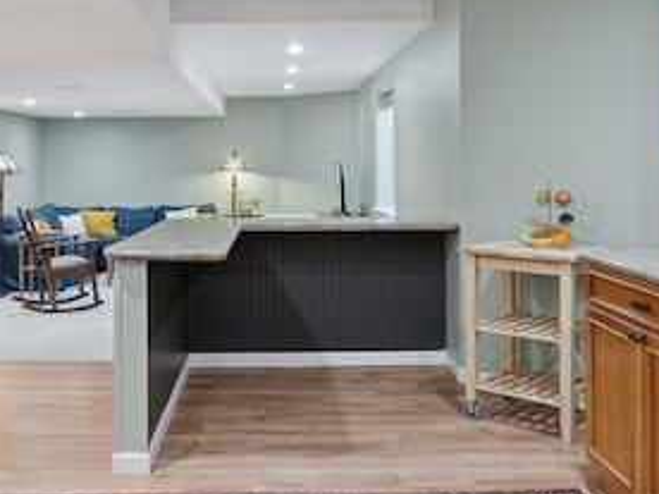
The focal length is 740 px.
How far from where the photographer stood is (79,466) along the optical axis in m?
3.20

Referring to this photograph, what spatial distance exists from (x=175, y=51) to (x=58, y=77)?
1.35 m

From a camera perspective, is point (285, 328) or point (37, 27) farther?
point (285, 328)

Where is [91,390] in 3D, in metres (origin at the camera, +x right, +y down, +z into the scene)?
(-1.39, 0.82, 4.30)

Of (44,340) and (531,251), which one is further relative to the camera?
(44,340)

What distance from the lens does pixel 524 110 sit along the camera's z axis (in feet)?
13.3

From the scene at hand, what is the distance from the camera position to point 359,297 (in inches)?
192

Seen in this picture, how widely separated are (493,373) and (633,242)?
3.39 feet

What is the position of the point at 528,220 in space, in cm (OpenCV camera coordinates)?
(106, -16, 411)

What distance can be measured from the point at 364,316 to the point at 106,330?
7.57 ft

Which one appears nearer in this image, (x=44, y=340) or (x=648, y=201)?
(x=648, y=201)

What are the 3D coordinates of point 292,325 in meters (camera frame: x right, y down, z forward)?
(-0.26, 0.50, 4.88)

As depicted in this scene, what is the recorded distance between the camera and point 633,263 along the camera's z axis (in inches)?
103

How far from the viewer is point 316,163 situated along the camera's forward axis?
9.81 metres

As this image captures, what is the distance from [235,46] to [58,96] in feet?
8.16

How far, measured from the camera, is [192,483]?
3059mm

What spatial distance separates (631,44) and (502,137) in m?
0.78

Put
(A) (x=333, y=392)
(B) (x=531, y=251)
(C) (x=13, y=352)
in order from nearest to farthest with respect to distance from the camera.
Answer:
(B) (x=531, y=251)
(A) (x=333, y=392)
(C) (x=13, y=352)

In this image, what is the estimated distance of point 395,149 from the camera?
6.63 meters

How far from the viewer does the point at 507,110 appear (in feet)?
13.4

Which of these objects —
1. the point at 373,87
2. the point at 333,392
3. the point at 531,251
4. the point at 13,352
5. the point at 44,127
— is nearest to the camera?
the point at 531,251

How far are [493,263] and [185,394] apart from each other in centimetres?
185

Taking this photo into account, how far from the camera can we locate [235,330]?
488cm
